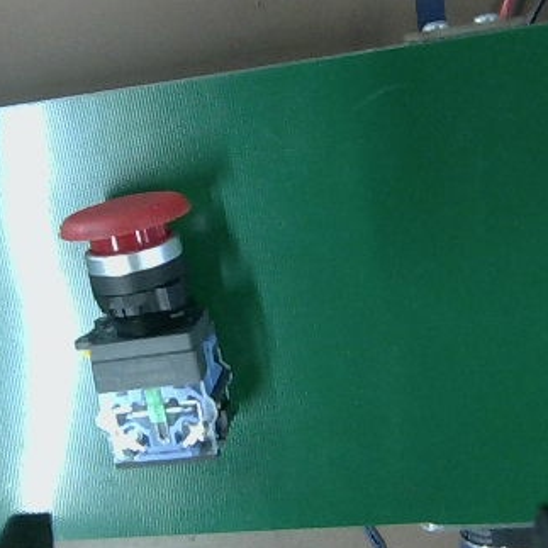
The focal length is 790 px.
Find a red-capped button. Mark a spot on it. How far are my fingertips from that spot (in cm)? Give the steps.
Where the fingertips would meet: at (288, 526), depth ≈ 16.0 cm
Red-capped button: at (128, 224), depth ≈ 22.8 cm
Ahead = object depth − fingertip depth = 22.8 − 16.0 = 6.8 cm
Right of the fingertips ≈ -4.2 cm
Down from the fingertips ≈ -6.3 cm
Straight-line distance = √(ahead² + right² + down²) = √(6.8² + (-4.2)² + (-6.3)²) = 10.2 cm
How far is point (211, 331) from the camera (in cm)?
24.7
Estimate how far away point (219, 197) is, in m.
0.25
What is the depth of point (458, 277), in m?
0.24
